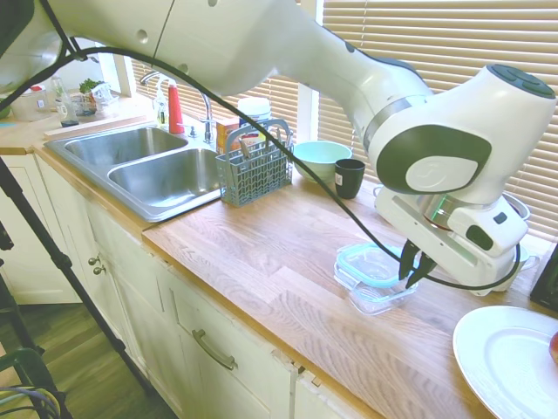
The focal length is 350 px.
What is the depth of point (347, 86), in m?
0.398
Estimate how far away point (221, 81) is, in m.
0.256
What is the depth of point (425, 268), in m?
0.506
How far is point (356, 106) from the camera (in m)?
0.399
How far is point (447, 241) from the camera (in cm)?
45.1
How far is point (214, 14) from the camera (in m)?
0.219
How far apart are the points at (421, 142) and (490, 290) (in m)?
0.228
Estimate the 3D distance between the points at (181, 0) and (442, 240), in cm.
40.4
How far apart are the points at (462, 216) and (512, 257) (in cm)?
7.8
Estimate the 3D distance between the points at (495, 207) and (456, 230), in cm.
5.0
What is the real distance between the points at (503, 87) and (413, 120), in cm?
8.2
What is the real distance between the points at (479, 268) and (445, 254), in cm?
4.4
